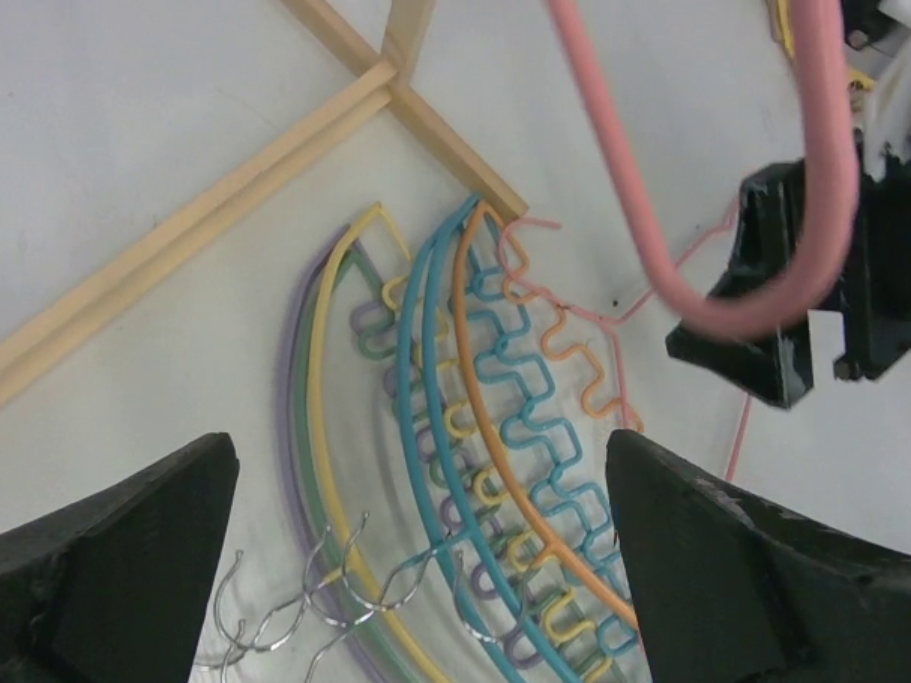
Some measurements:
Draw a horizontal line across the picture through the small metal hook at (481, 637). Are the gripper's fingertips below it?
no
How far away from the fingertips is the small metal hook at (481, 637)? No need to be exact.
about 25 cm
